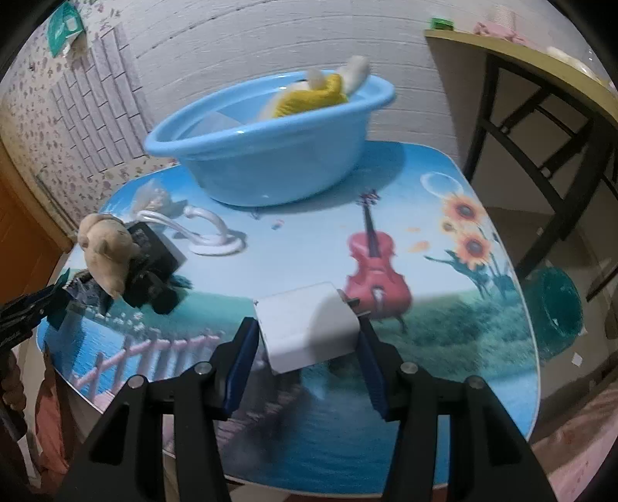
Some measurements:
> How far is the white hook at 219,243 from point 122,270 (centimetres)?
8.8 centimetres
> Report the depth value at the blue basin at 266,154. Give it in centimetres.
15.2 centimetres
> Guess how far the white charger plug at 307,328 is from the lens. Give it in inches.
4.1 inches
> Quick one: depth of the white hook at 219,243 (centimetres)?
19.0 centimetres
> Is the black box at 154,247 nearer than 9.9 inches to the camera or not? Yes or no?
Yes
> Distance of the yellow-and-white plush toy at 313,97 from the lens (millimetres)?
119 millimetres
